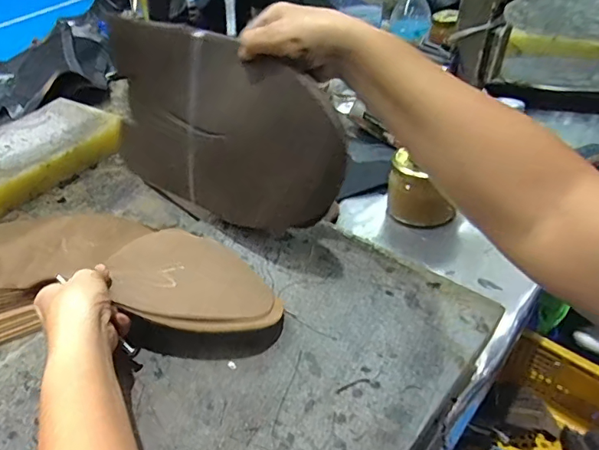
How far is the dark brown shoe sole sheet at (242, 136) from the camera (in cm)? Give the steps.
Edge pixels: (110, 53), (347, 168)
Physical size ≈ 25.3 cm
Apparent size = √((347 − 110)² + (168 − 53)²) = 263 px
Focal length ≈ 470 px
Depth = focal length × physical size ÷ apparent size = 470 × 25.3 ÷ 263 = 45.2 cm
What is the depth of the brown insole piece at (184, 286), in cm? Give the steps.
Edge pixels: (106, 260), (283, 315)
Physical size ≈ 17.2 cm
Apparent size = √((283 − 106)² + (315 − 260)²) = 185 px
Depth = focal length × physical size ÷ apparent size = 470 × 17.2 ÷ 185 = 43.7 cm
